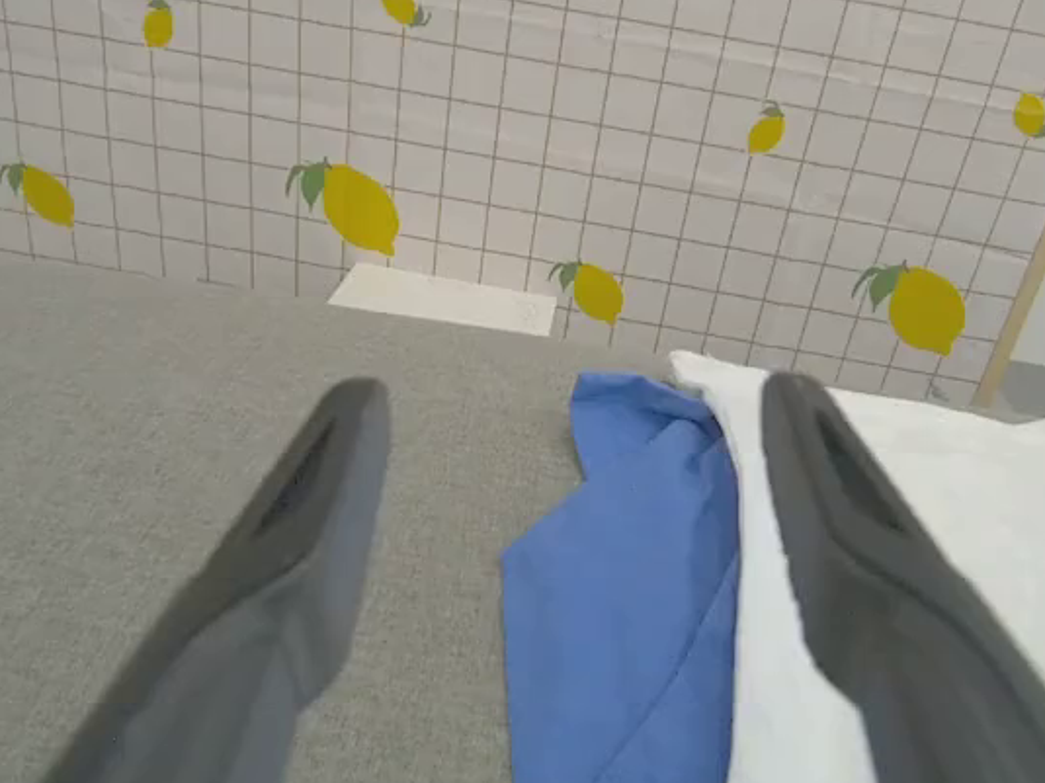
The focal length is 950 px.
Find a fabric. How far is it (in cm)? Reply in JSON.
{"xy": [616, 576], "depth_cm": 31.9}
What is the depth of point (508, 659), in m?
0.290
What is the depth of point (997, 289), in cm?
96.3
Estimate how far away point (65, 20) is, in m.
0.936
